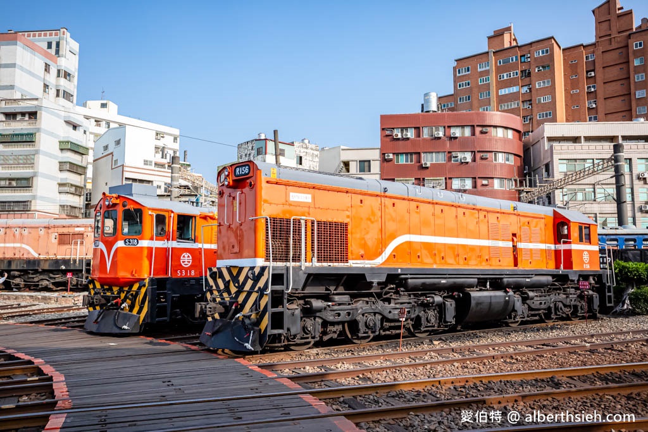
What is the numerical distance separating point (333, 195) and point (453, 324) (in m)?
4.42

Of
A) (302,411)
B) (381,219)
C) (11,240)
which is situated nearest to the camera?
(302,411)

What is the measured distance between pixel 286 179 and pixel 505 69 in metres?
58.2

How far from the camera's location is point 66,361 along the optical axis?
7895 mm

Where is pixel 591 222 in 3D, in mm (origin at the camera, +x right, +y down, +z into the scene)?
(8348, 198, 14922)

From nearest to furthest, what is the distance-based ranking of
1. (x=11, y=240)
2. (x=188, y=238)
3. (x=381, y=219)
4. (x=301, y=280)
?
(x=301, y=280) → (x=381, y=219) → (x=188, y=238) → (x=11, y=240)

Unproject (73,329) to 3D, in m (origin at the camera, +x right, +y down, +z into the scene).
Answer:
(-6.34, 2.87, 12.10)

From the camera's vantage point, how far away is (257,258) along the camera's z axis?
851 cm

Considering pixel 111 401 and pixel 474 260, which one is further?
pixel 474 260

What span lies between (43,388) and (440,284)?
25.1ft

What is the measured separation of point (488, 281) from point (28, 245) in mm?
22793

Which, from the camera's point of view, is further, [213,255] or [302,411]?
[213,255]

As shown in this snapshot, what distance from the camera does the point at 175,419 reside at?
4895mm

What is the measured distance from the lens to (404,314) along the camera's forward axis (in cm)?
968

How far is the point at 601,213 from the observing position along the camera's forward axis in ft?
132

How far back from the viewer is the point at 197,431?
456 cm

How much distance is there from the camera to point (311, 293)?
29.0 feet

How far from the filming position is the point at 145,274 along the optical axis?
11.1m

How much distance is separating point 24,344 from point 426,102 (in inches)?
1783

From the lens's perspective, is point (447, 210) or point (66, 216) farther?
point (66, 216)

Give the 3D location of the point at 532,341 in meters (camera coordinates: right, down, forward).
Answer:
(4.33, 2.60, 9.93)

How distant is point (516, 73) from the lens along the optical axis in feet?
192

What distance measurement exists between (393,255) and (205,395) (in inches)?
216
